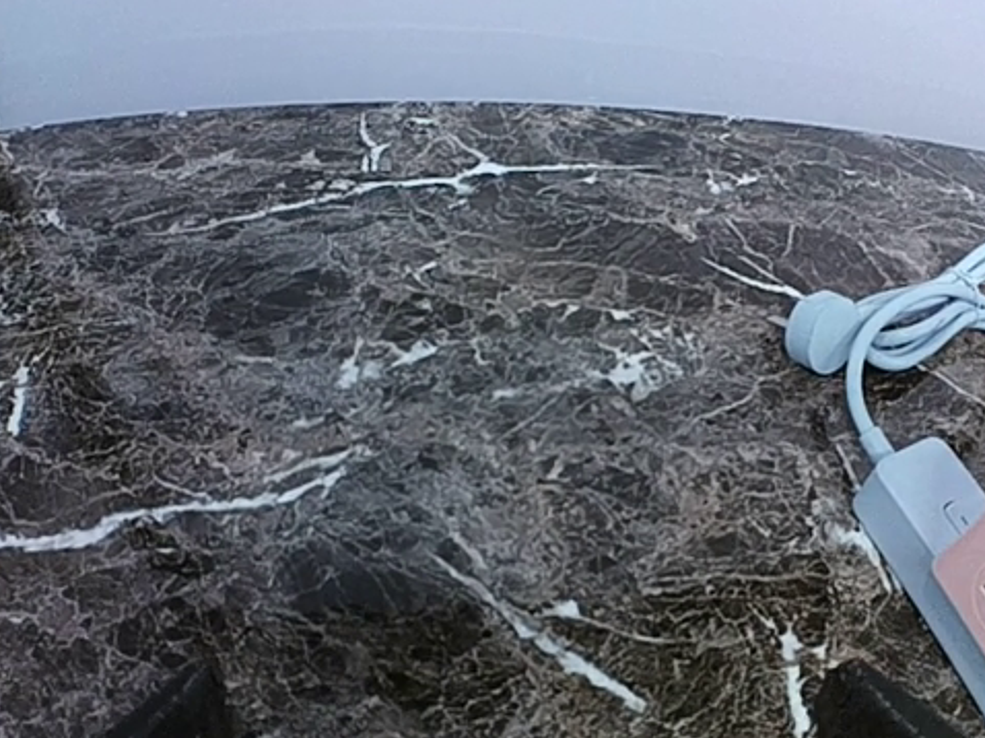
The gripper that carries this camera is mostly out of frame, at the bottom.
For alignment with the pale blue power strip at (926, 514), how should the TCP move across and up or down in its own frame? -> right: 0.140 m, down: 0.055 m
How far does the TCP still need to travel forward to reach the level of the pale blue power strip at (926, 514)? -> 0.110 m
